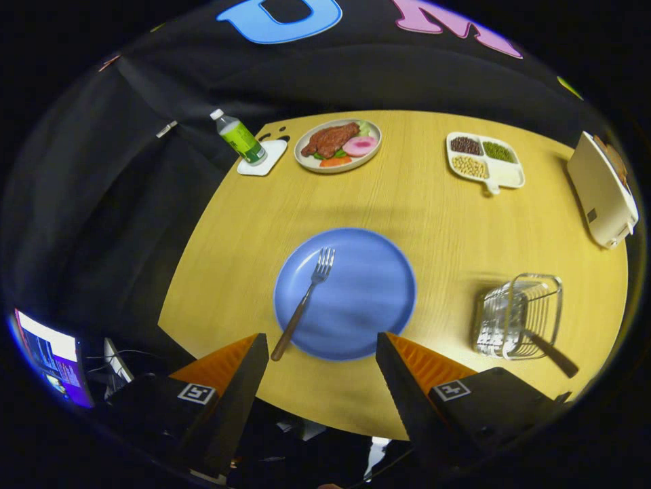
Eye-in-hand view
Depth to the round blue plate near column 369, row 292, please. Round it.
0.30 m or so.

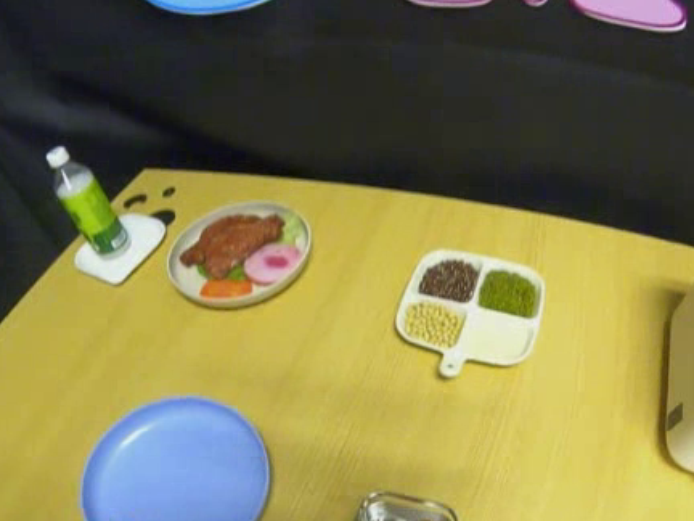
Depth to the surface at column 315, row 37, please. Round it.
0.65 m or so.

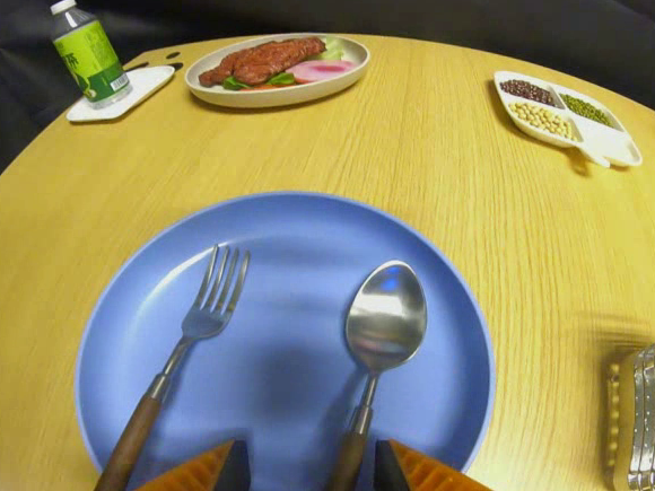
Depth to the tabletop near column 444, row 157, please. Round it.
0.27 m or so.

